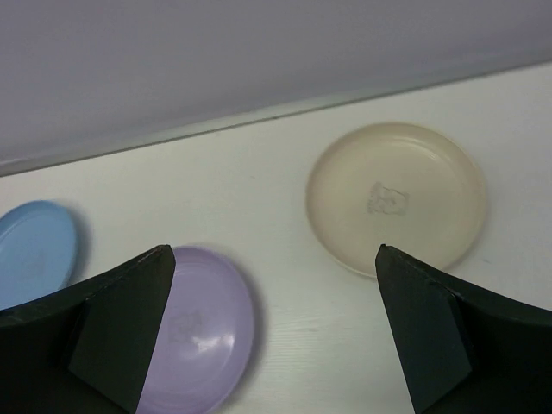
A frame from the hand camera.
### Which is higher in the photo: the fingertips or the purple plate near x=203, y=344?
The fingertips.

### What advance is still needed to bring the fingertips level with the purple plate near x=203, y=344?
5.6 cm forward.

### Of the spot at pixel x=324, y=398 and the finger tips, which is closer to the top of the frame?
The finger tips.

